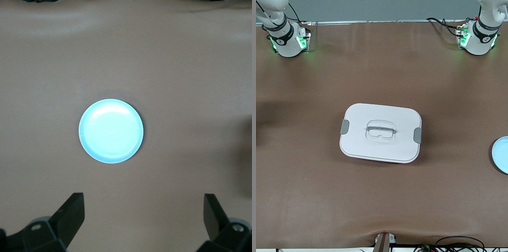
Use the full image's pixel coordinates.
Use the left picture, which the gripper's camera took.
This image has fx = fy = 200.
How wide is the empty light-blue plate at pixel (111,131), so I know how far to open the claw? Answer in a sentence.
=> The empty light-blue plate at pixel (111,131) has a width of 0.186 meters.
Where along the depth axis is the empty light-blue plate at pixel (111,131), counting from the camera? Answer in a sentence.
=> The distance from the camera to the empty light-blue plate at pixel (111,131) is 0.595 meters.
